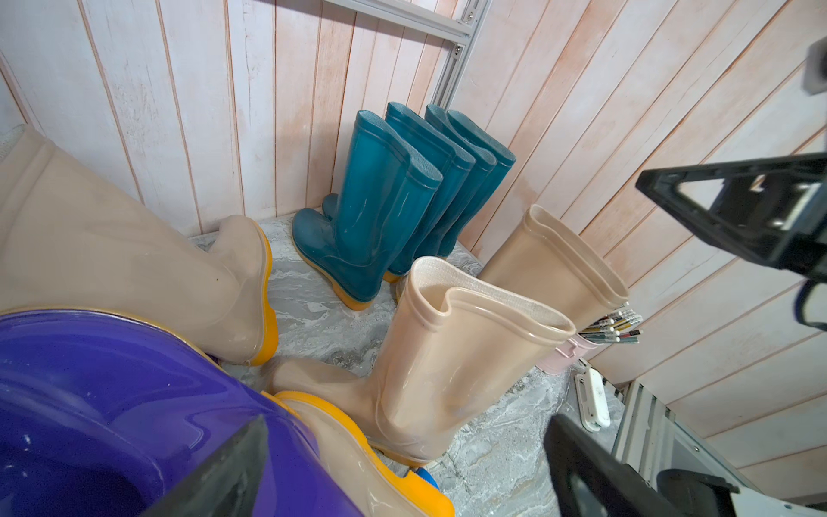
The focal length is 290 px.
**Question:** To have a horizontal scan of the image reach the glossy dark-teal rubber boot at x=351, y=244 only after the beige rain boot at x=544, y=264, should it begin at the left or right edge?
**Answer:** right

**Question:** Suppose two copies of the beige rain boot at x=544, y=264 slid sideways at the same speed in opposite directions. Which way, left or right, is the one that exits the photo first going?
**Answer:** right

